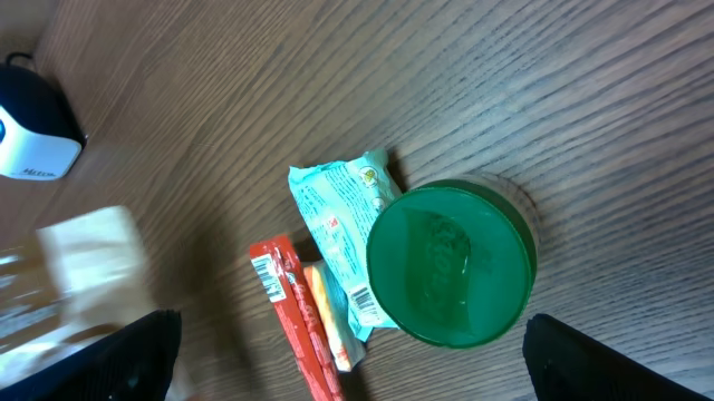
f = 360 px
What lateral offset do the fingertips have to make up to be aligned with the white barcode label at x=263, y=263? left 6.2 cm
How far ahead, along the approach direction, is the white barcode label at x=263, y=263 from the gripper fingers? 13.5 cm
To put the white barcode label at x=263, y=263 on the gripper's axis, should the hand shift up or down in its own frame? down
